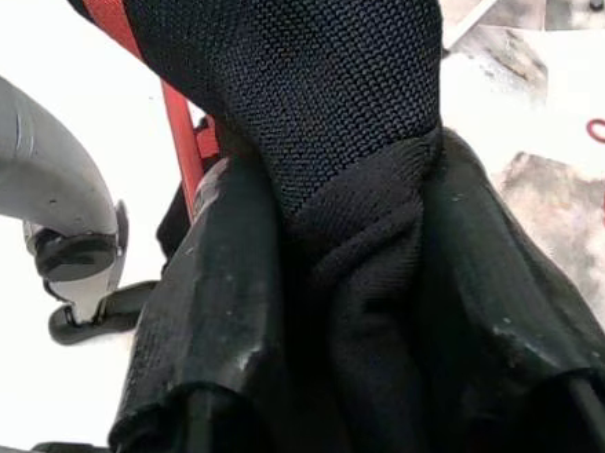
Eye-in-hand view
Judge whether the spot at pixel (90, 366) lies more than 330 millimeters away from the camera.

yes

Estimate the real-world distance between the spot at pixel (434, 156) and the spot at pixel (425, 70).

approximately 11 millimeters

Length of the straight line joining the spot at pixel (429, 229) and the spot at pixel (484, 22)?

approximately 1244 millimeters

